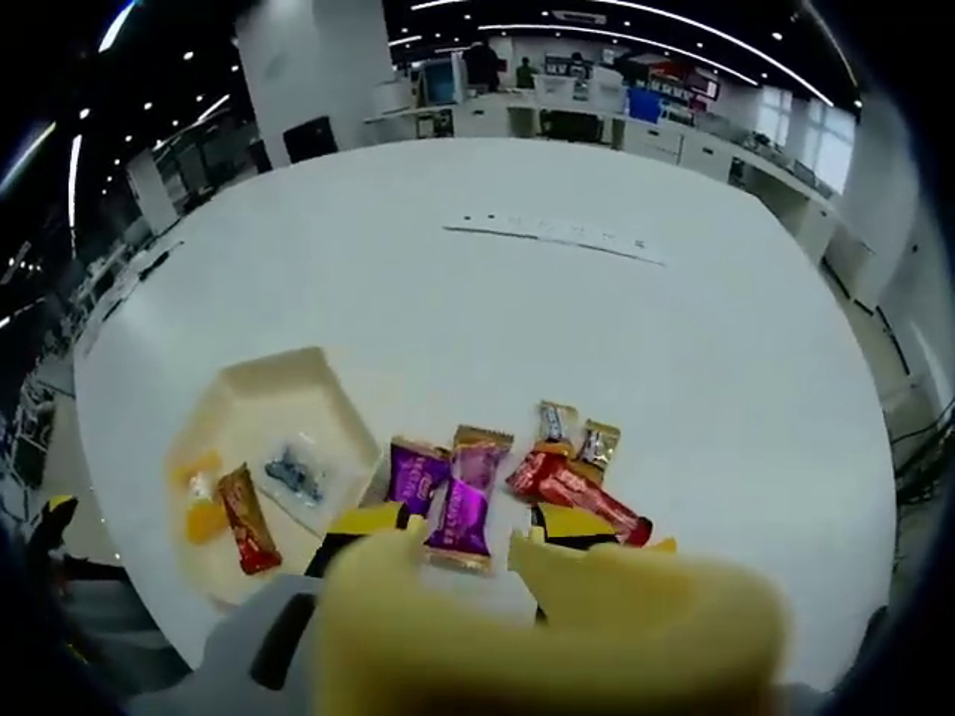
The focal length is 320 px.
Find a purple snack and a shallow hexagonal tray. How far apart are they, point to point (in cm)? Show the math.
Purple snack: at (420, 466), depth ≈ 18.0 cm
Shallow hexagonal tray: at (270, 399), depth ≈ 23.2 cm
Offset across the image ≈ 14.7 cm
Depth offset = 23.2 - 18.0 = 5.2 cm
Straight-line distance = sqrt(offset across the image^2 + depth offset^2) = sqrt(14.7^2 + 5.2^2) = 15.6 cm
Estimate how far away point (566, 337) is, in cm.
25.6
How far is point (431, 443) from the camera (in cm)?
20.8
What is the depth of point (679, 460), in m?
0.180
